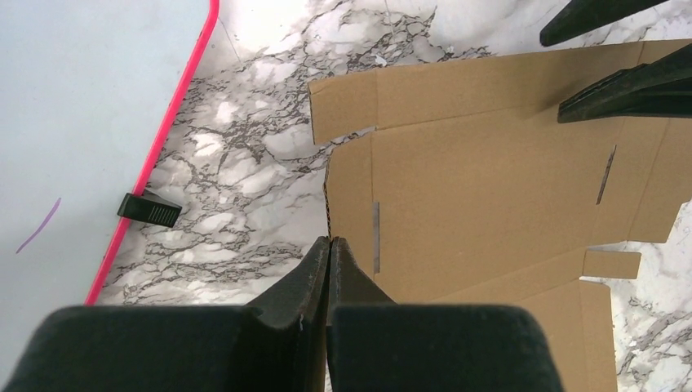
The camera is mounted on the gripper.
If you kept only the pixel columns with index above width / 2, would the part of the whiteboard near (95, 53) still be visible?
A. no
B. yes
A. no
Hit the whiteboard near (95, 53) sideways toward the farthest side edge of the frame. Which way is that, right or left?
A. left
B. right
B. right
